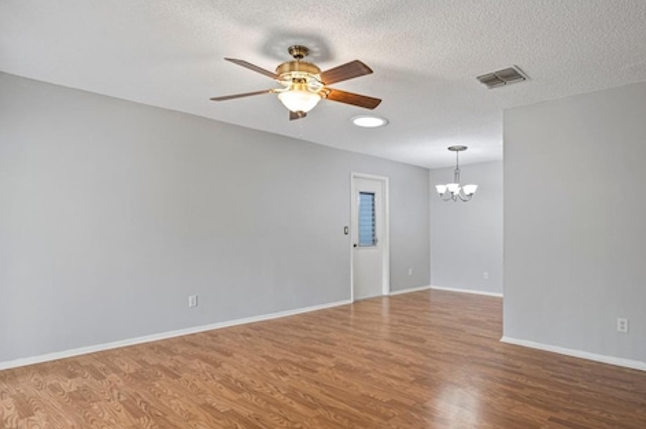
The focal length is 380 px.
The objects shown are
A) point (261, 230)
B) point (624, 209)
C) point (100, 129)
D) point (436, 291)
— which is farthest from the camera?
point (436, 291)

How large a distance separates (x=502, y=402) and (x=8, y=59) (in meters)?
4.50

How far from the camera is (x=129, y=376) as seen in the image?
10.2 feet

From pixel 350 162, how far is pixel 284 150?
51.8 inches

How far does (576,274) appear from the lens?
11.2 feet

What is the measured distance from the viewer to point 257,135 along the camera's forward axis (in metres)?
5.13

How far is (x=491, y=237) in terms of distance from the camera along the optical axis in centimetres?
674

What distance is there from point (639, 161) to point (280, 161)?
402cm

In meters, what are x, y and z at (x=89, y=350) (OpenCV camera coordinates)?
(-2.22, 1.32, 3.76)

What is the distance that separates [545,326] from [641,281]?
927mm

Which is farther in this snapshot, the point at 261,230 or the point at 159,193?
the point at 261,230

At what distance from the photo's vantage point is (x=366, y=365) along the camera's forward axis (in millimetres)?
3216

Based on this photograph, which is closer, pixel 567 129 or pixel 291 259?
pixel 567 129

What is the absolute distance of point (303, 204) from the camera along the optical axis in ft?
18.4

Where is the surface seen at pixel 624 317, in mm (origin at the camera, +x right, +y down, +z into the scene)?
(2683, 914, 3103)

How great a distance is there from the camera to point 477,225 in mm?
6967

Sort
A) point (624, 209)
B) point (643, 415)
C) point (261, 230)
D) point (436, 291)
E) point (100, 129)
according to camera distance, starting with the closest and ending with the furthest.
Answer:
1. point (643, 415)
2. point (624, 209)
3. point (100, 129)
4. point (261, 230)
5. point (436, 291)

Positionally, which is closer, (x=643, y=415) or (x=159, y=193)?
(x=643, y=415)

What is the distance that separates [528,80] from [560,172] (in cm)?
100

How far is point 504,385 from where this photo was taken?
2.69 metres

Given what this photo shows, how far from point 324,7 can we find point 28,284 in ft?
11.1

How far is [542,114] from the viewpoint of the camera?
3.70 meters

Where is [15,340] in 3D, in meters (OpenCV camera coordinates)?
(-2.63, 1.10, 3.43)
